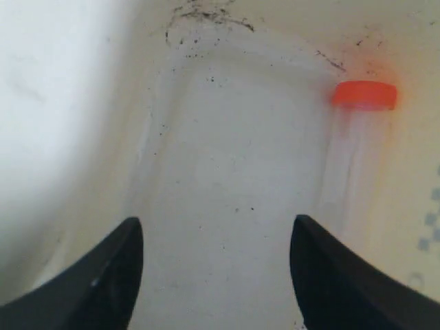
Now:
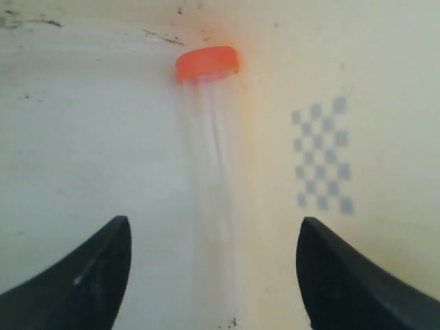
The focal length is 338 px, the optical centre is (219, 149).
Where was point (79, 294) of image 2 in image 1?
on the gripper
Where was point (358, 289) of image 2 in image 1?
on the gripper
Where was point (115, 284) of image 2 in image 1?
on the gripper
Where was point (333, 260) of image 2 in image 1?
on the gripper
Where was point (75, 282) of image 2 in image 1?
on the gripper
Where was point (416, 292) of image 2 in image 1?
on the gripper
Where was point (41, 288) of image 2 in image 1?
on the gripper
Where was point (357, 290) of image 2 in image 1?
on the gripper
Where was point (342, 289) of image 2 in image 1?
on the gripper
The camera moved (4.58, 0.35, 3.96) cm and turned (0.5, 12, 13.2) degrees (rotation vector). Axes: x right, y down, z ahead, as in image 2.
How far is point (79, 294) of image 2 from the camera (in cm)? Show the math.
Same point in image 1: it moves with the camera, so can't triangulate
Depth by eye ≈ 7.3 cm
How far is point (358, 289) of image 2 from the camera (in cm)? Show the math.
Same point in image 1: it moves with the camera, so can't triangulate
Depth by eye ≈ 7.6 cm
